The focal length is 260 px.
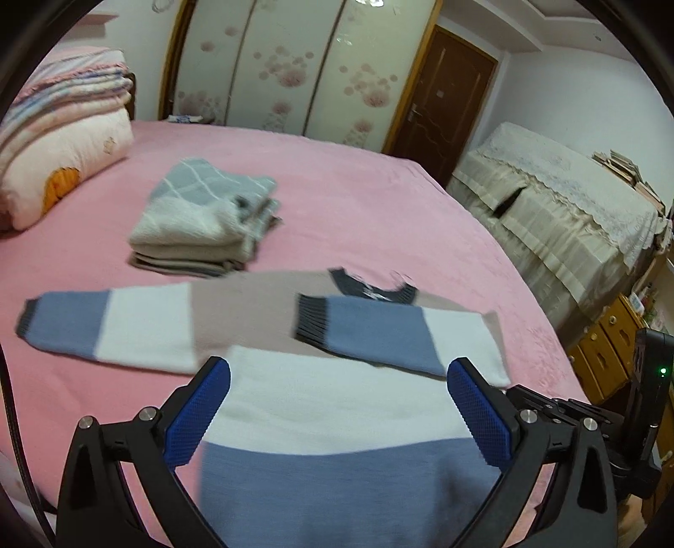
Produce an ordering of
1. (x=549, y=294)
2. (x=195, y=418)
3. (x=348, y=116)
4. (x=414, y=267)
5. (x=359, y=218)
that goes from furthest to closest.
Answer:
1. (x=348, y=116)
2. (x=549, y=294)
3. (x=359, y=218)
4. (x=414, y=267)
5. (x=195, y=418)

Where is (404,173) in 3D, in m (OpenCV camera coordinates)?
(0.355, -0.584, 1.233)

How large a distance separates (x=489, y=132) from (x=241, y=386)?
10.506 ft

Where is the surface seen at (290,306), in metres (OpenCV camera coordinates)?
(-0.067, 0.031, 0.375)

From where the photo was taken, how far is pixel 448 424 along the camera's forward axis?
0.945 feet

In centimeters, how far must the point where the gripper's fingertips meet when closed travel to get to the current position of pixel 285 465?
18.3

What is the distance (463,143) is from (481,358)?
122.11 inches

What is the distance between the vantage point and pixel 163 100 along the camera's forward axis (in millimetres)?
1490

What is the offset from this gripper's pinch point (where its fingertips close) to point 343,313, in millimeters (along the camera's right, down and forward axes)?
(12, 7, 256)

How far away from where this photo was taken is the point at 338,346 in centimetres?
34.1

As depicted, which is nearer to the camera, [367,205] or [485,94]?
[367,205]

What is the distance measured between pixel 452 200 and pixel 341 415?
111.3 cm

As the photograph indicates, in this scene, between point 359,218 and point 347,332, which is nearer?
point 347,332

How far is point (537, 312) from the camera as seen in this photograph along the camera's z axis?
585mm

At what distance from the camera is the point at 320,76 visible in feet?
5.24

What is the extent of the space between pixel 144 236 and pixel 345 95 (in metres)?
2.06

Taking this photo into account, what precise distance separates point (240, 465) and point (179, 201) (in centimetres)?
42.0

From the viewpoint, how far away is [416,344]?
1.240 ft

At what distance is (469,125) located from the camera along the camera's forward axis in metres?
2.37

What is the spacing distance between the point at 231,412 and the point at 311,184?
0.72 meters

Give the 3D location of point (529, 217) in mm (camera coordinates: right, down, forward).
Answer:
(1070, -375, 1112)

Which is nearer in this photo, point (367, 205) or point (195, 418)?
point (195, 418)

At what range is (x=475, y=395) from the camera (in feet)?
0.27

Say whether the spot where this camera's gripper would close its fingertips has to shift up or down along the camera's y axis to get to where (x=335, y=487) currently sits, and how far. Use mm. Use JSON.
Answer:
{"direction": "down", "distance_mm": 174}

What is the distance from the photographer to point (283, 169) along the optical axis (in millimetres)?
849

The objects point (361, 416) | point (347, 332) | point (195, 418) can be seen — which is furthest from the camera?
point (347, 332)

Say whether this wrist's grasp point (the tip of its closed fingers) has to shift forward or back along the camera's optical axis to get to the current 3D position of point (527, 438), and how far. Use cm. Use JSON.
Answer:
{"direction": "back", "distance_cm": 7.8}
